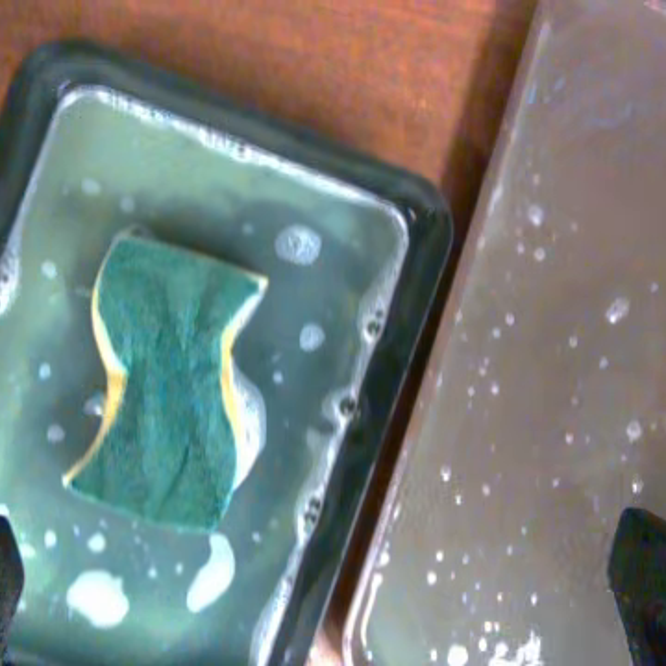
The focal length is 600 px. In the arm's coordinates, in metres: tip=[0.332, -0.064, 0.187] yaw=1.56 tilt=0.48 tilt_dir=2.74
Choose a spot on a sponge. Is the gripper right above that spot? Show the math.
Sponge: pixel (176, 298)
Where the gripper would land: (241, 402)
Gap right in the image ≈ -0.028 m
Gap up in the image ≈ 0.046 m
Image right, in the arm's axes = (cos(yaw), sin(yaw)) = (cos(1.56), sin(1.56)) = (0.011, 1.000)
Image up, in the arm's axes = (-sin(yaw), cos(yaw)) = (-1.000, 0.011)
Move = gap right · image right + gap up · image up = -0.028 · (0.011, 1.000) + 0.046 · (-1.000, 0.011) = (-0.046, -0.027) m
New position = tip + move = (0.332, -0.064) + (-0.046, -0.027) = (0.286, -0.091) m
Distance to move = √((-0.046)² + (-0.027)²) = 0.053 m
Lined up (within 0.02 m)? 0.053 ≥ 0.02, so no
